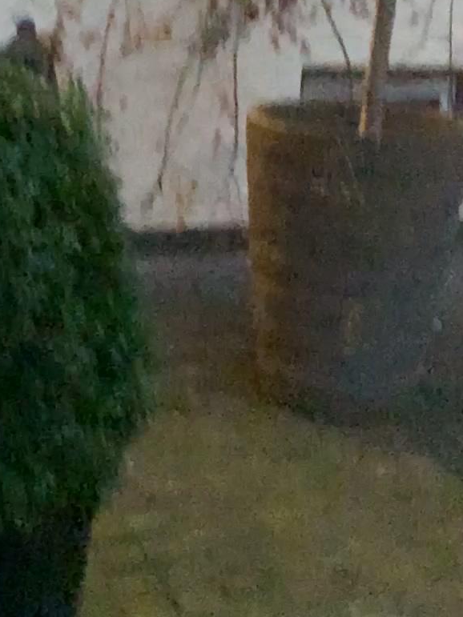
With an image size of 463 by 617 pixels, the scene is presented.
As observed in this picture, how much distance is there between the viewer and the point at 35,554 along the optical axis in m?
2.09

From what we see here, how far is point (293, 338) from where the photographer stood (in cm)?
323

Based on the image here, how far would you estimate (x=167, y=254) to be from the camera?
13.8ft

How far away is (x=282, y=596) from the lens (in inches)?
96.5

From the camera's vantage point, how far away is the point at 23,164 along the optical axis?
1822 mm

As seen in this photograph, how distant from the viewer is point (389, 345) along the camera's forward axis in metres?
3.22

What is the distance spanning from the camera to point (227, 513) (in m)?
2.67

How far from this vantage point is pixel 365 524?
8.81 ft
